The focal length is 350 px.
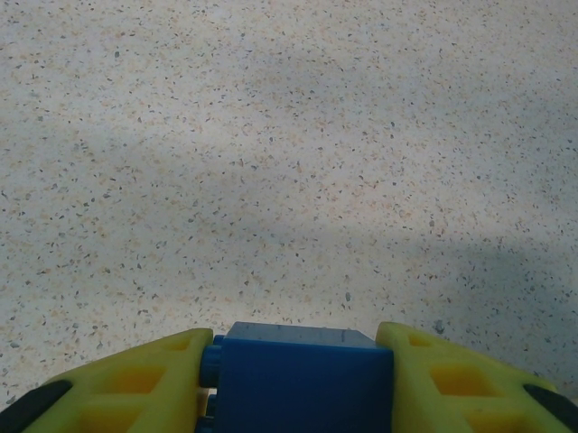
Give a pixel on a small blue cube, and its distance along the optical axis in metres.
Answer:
(305,383), 0.074 metres

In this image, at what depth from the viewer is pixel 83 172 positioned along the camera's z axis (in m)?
0.218

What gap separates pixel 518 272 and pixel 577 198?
0.318 ft

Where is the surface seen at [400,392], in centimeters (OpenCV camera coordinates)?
(2.1, 3.3, 6.5)

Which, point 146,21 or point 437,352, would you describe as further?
point 146,21

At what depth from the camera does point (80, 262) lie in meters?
0.200

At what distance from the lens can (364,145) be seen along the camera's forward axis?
265 mm

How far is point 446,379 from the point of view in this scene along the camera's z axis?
7.0cm

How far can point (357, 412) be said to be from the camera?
0.075m

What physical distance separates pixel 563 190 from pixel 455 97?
0.117 m

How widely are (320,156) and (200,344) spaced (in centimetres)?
19.5

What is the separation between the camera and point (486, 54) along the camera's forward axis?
0.326 m

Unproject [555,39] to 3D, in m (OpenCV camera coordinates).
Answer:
(0.271, -0.180, 0.354)

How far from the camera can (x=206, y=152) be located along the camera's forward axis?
9.37 inches

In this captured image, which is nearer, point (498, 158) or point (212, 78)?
point (212, 78)

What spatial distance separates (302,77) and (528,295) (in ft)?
0.763

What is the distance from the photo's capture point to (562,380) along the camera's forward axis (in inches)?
9.09

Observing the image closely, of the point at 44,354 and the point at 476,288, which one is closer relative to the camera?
the point at 44,354
